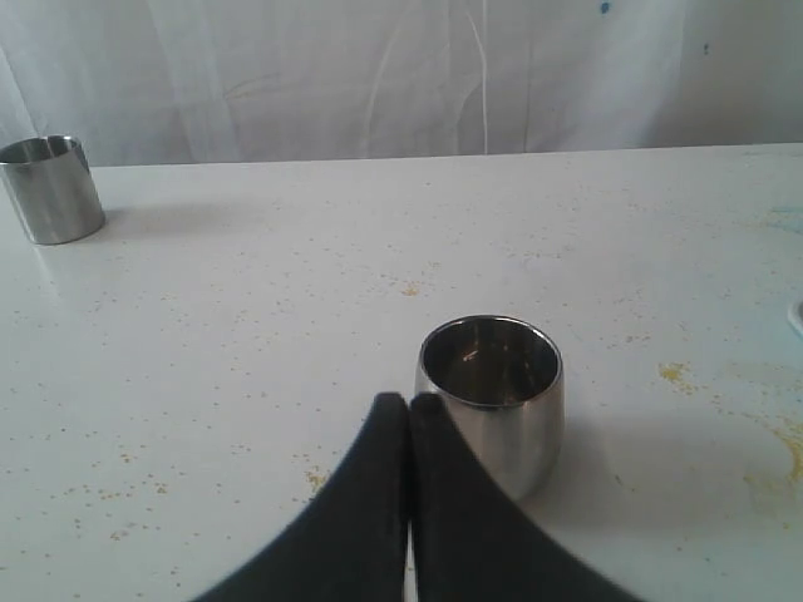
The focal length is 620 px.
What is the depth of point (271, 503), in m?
0.312
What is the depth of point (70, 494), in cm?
32.2
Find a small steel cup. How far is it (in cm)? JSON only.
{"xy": [494, 369], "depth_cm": 32.9}
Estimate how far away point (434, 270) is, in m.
0.498
